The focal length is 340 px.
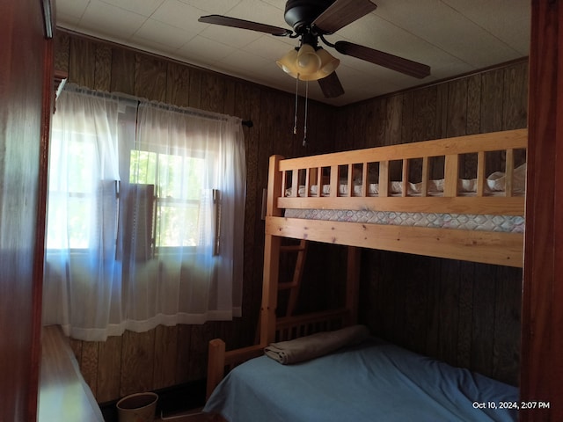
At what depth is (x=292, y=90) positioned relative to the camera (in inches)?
124

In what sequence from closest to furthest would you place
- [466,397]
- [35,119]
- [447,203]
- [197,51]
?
1. [35,119]
2. [447,203]
3. [466,397]
4. [197,51]

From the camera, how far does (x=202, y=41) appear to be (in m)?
2.28

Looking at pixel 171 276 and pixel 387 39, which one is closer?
pixel 387 39

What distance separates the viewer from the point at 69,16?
2020 millimetres

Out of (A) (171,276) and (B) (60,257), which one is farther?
(A) (171,276)

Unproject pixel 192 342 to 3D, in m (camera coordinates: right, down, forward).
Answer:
(-0.72, 1.05, 2.72)

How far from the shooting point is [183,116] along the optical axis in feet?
8.43

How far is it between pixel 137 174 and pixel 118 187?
0.52 ft

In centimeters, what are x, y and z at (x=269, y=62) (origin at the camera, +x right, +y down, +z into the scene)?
(-9, -112, 258)

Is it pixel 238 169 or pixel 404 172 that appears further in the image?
pixel 238 169

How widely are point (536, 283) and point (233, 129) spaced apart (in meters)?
2.54

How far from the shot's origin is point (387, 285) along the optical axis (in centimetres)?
305

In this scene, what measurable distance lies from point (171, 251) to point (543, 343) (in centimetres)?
237

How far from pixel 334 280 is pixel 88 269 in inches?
88.1

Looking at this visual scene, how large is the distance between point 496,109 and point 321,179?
1426 mm

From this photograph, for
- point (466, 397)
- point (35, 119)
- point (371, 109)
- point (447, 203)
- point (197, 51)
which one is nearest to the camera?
point (35, 119)

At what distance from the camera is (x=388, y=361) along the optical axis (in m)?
2.38

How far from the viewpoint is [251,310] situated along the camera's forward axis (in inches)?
120

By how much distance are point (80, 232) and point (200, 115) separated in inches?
47.2

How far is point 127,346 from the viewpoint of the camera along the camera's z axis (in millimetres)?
2438

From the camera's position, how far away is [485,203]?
143 centimetres

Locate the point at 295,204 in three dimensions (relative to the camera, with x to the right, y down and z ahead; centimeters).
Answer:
(9, -5, 234)
